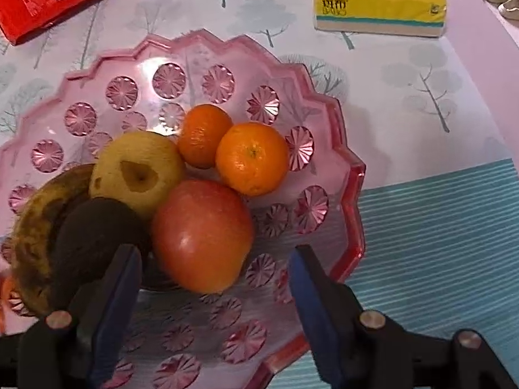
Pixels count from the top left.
Give the pixel coordinates of the red apple.
202,237
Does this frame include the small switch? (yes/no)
no
Estimate how far from the lens the yellow pear is. Tell me briefly.
Around 0.227 m.
